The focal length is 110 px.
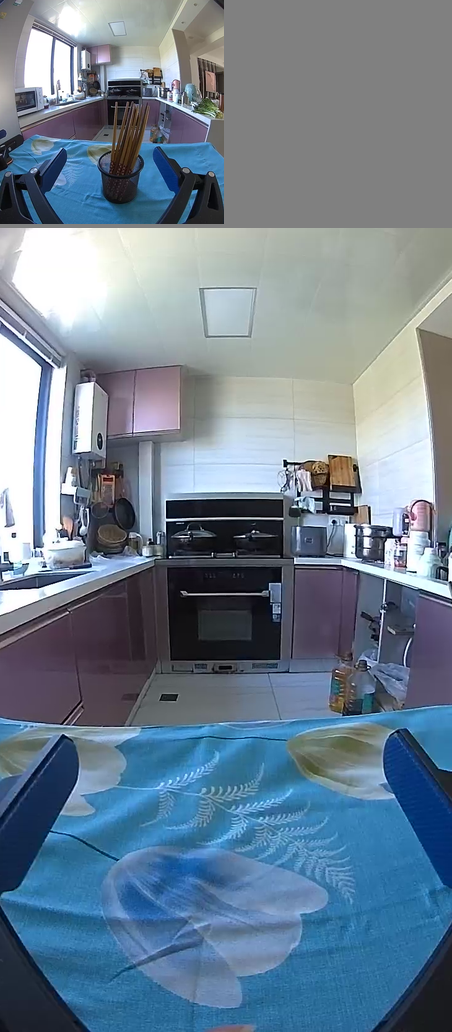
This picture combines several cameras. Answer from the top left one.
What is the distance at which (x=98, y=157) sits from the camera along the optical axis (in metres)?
0.341

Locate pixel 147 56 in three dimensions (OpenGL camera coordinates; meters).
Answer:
(1.015, 1.573, -2.571)

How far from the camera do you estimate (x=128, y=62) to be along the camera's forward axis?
2.723 meters

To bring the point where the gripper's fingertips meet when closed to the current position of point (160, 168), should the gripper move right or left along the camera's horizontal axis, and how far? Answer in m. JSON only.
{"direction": "right", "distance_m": 0.053}

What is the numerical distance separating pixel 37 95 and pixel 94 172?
0.954 metres

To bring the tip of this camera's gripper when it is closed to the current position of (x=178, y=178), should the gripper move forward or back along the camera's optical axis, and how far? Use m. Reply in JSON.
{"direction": "back", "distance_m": 0.068}

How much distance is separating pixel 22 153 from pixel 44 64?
167.6 cm

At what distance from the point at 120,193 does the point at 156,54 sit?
3.208m

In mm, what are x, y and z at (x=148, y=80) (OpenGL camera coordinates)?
(989, 842, -2654)

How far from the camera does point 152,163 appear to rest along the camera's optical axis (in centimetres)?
28.7

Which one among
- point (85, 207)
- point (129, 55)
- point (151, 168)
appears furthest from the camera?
point (129, 55)

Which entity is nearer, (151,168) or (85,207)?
(85,207)

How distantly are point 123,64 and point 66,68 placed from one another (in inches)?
61.12

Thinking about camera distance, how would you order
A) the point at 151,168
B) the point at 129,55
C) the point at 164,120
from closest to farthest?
the point at 151,168 < the point at 164,120 < the point at 129,55

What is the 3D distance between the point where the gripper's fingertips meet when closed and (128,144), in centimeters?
9.8

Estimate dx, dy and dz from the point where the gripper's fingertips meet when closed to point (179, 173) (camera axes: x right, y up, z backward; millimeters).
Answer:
(57, -3, 65)

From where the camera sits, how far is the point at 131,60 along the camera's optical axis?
269.4 centimetres

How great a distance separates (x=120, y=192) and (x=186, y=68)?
78.89 inches

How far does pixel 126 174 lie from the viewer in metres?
0.188

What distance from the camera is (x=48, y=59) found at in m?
1.491

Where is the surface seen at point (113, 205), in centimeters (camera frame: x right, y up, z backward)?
(0.5, -19.6, -15.8)

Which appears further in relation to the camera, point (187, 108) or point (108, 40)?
point (108, 40)

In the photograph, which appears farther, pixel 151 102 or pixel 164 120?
pixel 151 102

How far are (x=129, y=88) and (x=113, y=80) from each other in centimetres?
50.4

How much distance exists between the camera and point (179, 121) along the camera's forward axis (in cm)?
99.7

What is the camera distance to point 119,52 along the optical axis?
106.61 inches

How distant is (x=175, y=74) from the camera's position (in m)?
1.686
